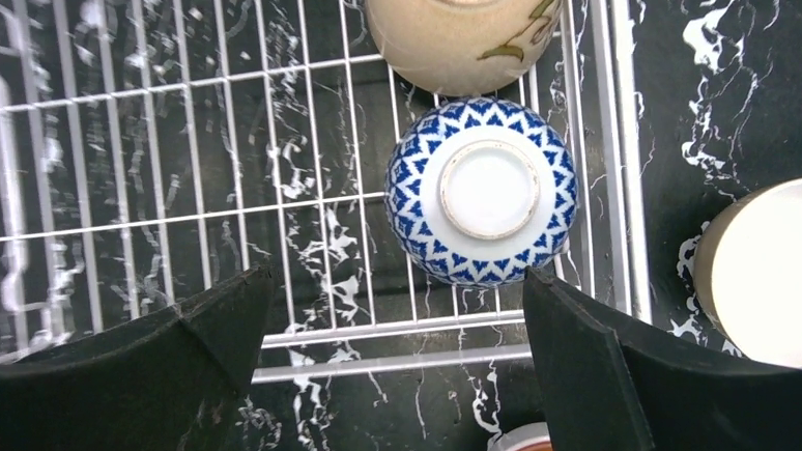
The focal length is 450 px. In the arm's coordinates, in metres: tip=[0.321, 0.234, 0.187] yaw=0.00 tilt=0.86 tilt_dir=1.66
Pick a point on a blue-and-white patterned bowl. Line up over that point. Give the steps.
Blue-and-white patterned bowl: at (480, 184)
Spot straight below the gripper: (419, 253)
Error right in the picture ≈ 0.031 m
Error up in the picture ≈ 0.036 m
Picture right, in the arm's axes = (cos(yaw), sin(yaw)) = (cos(0.00), sin(0.00)) = (1.000, 0.000)
Picture up, in the arm's axes = (-sin(yaw), cos(yaw)) = (0.000, 1.000)
Move = error right * picture right + error up * picture up = 0.031 * (1.000, 0.000) + 0.036 * (0.000, 1.000) = (0.031, 0.036) m
Goal = tip + move = (0.321, 0.234) + (0.031, 0.036) = (0.352, 0.270) m
Distance to move = sqrt(0.031^2 + 0.036^2) = 0.048 m
Already lined up (within 0.02 m)? 0.048 >= 0.02, so no
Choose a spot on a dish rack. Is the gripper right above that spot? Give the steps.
Dish rack: at (153, 191)
Spot straight below the gripper: (419, 253)
Error right in the picture ≈ -0.207 m
Error up in the picture ≈ 0.040 m
Picture right, in the arm's axes = (cos(yaw), sin(yaw)) = (cos(0.00), sin(0.00)) = (1.000, 0.000)
Picture up, in the arm's axes = (-sin(yaw), cos(yaw)) = (0.000, 1.000)
Move = error right * picture right + error up * picture up = -0.207 * (1.000, 0.000) + 0.040 * (0.000, 1.000) = (-0.207, 0.040) m
Goal = tip + move = (0.321, 0.234) + (-0.207, 0.040) = (0.114, 0.274) m
Distance to move = sqrt((-0.207)^2 + 0.040^2) = 0.211 m
Lined up (within 0.02 m)? 0.211 >= 0.02, so no
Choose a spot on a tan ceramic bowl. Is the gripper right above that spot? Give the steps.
Tan ceramic bowl: at (775, 253)
Spot straight below the gripper: (419, 253)
Error right in the picture ≈ 0.231 m
Error up in the picture ≈ -0.006 m
Picture right, in the arm's axes = (cos(yaw), sin(yaw)) = (cos(0.00), sin(0.00)) = (1.000, 0.000)
Picture up, in the arm's axes = (-sin(yaw), cos(yaw)) = (0.000, 1.000)
Move = error right * picture right + error up * picture up = 0.231 * (1.000, 0.000) + (-0.006) * (0.000, 1.000) = (0.231, -0.006) m
Goal = tip + move = (0.321, 0.234) + (0.231, -0.006) = (0.552, 0.228) m
Distance to move = sqrt(0.231^2 + (-0.006)^2) = 0.231 m
Lined up (within 0.02 m)? 0.231 >= 0.02, so no
